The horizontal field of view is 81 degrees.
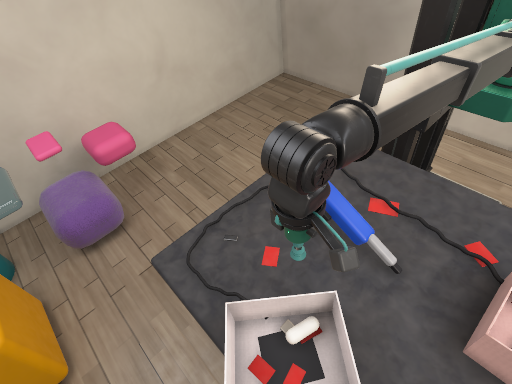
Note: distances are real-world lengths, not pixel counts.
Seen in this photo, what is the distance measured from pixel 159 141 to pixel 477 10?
7.386 feet

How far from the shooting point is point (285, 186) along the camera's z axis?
0.355 meters

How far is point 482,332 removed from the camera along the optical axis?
0.620m

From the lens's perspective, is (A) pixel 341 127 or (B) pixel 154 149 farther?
(B) pixel 154 149

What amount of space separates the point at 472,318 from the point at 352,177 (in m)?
0.528

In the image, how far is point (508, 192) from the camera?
6.038 feet

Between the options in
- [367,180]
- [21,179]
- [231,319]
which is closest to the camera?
[231,319]

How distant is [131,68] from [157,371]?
193.5 cm

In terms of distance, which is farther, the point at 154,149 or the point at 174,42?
the point at 154,149

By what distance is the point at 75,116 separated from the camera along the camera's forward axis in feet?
6.779

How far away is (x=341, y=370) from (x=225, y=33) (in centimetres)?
260.2

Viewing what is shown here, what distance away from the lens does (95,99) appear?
82.73 inches

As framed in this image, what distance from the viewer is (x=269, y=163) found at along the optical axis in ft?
1.065

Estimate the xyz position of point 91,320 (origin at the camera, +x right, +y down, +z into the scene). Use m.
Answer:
(-0.868, 0.678, 1.589)

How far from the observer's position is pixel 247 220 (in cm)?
100.8

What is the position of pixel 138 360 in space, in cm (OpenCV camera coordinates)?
(-55.6, 79.8, 142.6)

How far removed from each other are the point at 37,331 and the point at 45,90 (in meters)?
1.401

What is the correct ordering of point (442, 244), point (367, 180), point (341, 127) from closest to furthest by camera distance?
point (341, 127), point (442, 244), point (367, 180)

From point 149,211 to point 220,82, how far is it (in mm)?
1388

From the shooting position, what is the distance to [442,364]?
66.6 cm

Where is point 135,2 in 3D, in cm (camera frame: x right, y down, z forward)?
(-79.4, -124.8, 198.4)

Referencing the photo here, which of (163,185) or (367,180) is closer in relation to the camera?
(367,180)

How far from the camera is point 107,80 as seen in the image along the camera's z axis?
6.875 ft
